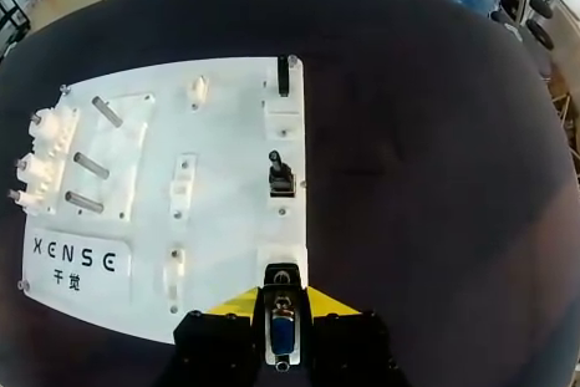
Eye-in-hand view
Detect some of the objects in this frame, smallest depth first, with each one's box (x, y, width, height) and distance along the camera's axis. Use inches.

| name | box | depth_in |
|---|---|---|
| metal rod | [65, 190, 40, 23] | 5.6 |
| metal rod | [73, 152, 37, 27] | 5.7 |
| metal rod | [92, 96, 31, 32] | 6.4 |
| black toggle switch | [269, 151, 26, 47] | 6.6 |
| white task board | [15, 57, 292, 285] | 7.4 |

